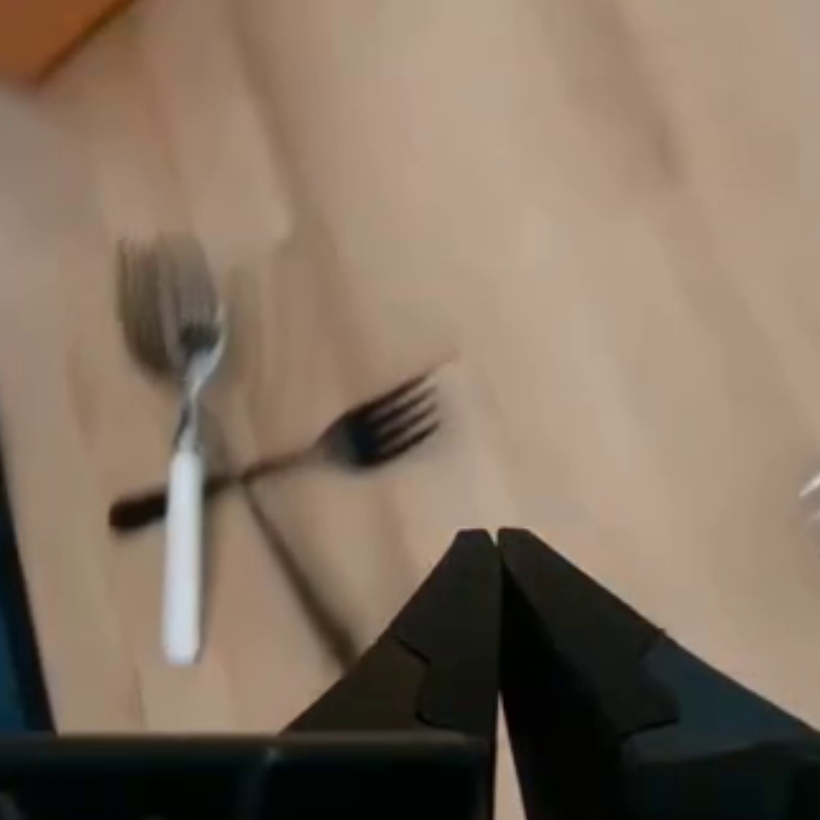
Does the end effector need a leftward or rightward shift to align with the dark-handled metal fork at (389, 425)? left
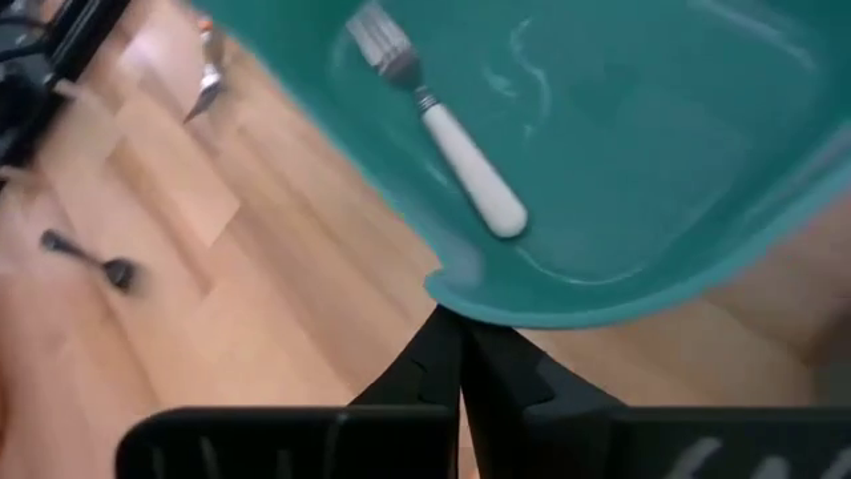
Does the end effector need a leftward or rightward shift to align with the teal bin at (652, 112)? right
